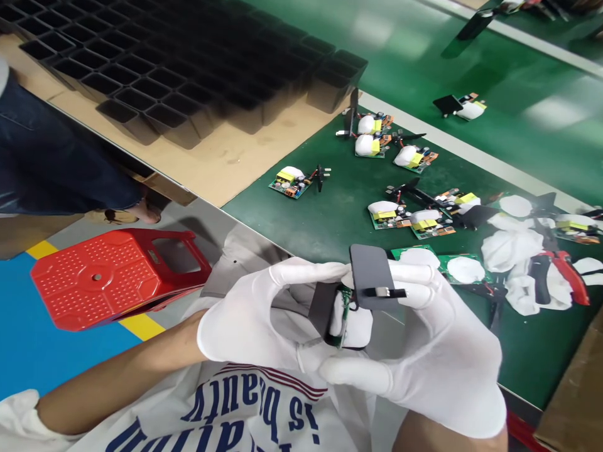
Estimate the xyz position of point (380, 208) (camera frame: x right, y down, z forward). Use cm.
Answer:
(10.9, -3.3, 30.9)

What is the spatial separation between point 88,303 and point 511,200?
92.5 centimetres

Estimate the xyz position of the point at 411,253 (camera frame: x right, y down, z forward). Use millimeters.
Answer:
(143, 48, 297)

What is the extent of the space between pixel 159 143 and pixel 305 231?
29.0 centimetres

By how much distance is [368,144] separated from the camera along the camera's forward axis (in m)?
0.336

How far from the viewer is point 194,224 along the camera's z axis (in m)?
1.026

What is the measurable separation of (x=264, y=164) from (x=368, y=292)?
274mm

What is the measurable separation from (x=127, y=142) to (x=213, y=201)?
7.43 inches

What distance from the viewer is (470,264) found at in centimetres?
30.4

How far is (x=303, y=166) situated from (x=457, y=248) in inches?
11.15

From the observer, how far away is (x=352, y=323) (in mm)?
146

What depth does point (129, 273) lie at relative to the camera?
51.1cm

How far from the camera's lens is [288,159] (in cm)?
32.8

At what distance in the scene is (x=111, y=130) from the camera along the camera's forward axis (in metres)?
0.296

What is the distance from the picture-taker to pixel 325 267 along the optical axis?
15.5 centimetres

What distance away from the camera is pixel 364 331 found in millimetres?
147

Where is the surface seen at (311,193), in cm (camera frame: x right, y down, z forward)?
(1.4, -6.6, 31.9)

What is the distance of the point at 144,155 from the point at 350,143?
0.329 m
